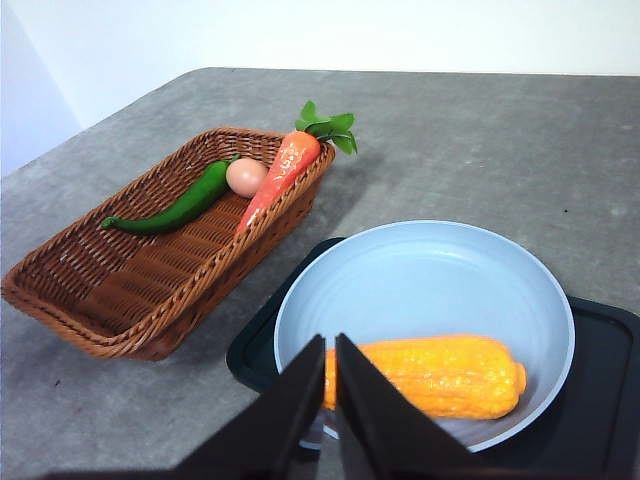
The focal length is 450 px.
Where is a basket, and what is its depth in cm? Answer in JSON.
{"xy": [151, 271], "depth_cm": 44.3}
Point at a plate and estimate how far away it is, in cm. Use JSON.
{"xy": [430, 281], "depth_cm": 36.0}
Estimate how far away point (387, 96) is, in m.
0.671
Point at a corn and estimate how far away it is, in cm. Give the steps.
Pixel: (430, 375)
Edge pixels: (442, 335), (442, 416)
Apparent size = 416 - 335 = 81 px
Actual size ~ 4.5 cm
Distance from the camera = focal length * actual size / apparent size = 450 * 4.5 / 81 = 25.0 cm
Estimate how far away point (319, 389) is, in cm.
9.7
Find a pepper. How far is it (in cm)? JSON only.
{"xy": [175, 205], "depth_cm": 47.2}
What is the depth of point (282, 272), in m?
0.418
